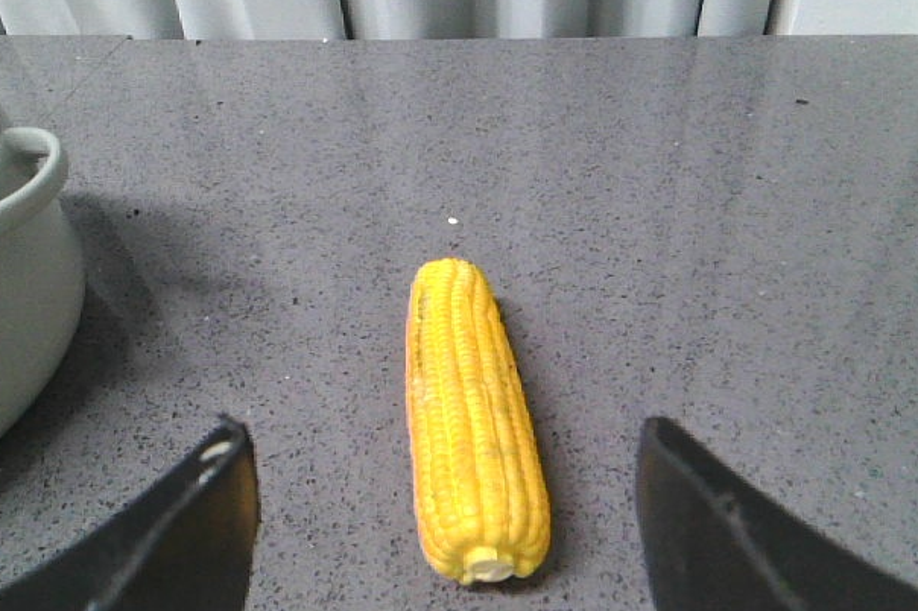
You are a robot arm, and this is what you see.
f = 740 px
<question>Shift needed to aim at the corn @ (x=481, y=493), excluding any forward motion, in centimetres? Format: JSON Count left and down as positive.</question>
<answer>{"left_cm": -1.4, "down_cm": 9.6}</answer>
